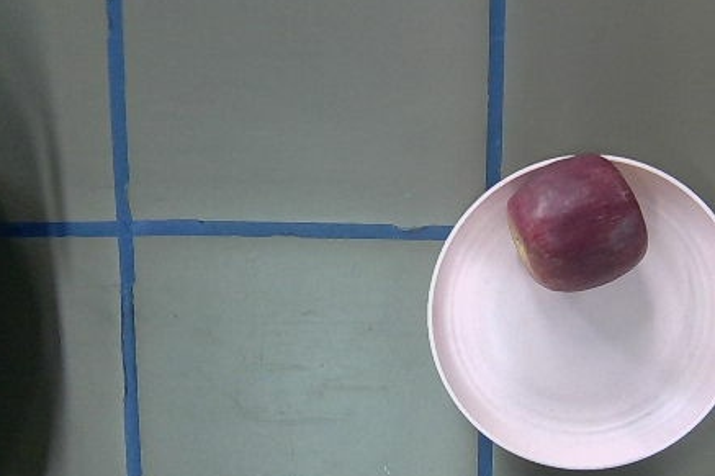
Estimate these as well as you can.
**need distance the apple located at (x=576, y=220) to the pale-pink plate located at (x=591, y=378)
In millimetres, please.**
around 130 millimetres

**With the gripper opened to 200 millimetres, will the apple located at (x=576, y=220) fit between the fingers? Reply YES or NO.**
YES

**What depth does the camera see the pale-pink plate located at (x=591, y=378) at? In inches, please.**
around 19.8 inches

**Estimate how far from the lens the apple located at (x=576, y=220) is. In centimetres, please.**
around 41.5 centimetres

